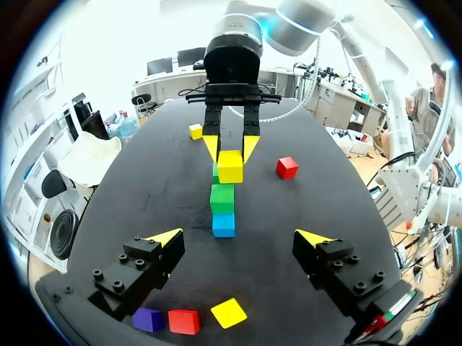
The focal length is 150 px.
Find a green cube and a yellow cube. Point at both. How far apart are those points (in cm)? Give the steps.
Green cube: at (221, 194), depth ≈ 19.9 cm
Yellow cube: at (229, 166), depth ≈ 19.1 cm
Difference across the image ≈ 3.9 cm
Depth difference = 19.9 - 19.1 = 0.8 cm
Straight-line distance = √(difference across the image² + depth difference²) = √(3.9² + 0.8²) = 4.0 cm
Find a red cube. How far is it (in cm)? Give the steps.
Pixel: (286, 169)
Edges: (287, 157), (287, 178)
Apparent size = 178 - 157 = 21 px
Physical size ≈ 4.2 cm
Distance = focal length · physical size / apparent size = 150 · 4.2 / 21 = 30.0 cm
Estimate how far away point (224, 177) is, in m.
0.201
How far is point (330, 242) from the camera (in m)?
0.071
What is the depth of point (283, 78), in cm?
236.4
